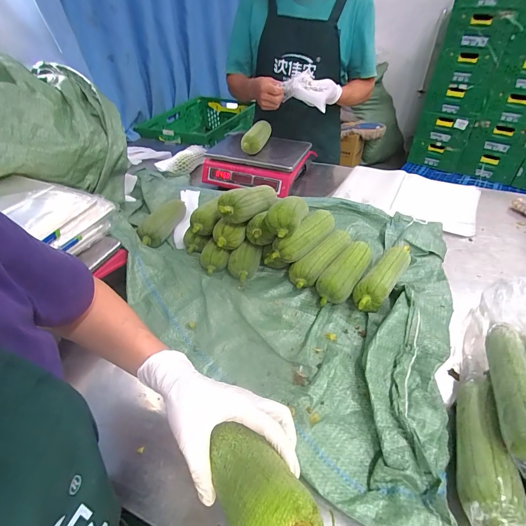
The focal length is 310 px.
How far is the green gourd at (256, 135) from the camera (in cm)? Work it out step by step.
Opposite edges: (270, 124), (243, 152)
Actual size ~ 12.1 cm
Size in pixels = sqrt((270 - 243)**2 + (152 - 124)**2) = 39 px
Depth = focal length * actual size / size in pixels = 310 * 12.1 / 39 = 96.2 cm
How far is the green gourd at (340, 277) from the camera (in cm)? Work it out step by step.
Opposite edges: (370, 247), (320, 305)
Actual size ~ 16.0 cm
Size in pixels = sqrt((370 - 320)**2 + (305 - 247)**2) = 77 px
Depth = focal length * actual size / size in pixels = 310 * 16.0 / 77 = 64.4 cm
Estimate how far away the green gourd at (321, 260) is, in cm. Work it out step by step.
Opposite edges: (293, 284), (346, 231)
Actual size ~ 16.7 cm
Size in pixels = sqrt((346 - 293)**2 + (284 - 231)**2) = 75 px
Depth = focal length * actual size / size in pixels = 310 * 16.7 / 75 = 69.0 cm
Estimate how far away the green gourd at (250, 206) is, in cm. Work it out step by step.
Opposite edges: (219, 213), (276, 192)
Actual size ~ 12.8 cm
Size in pixels = sqrt((276 - 219)**2 + (213 - 192)**2) = 61 px
Depth = focal length * actual size / size in pixels = 310 * 12.8 / 61 = 65.0 cm
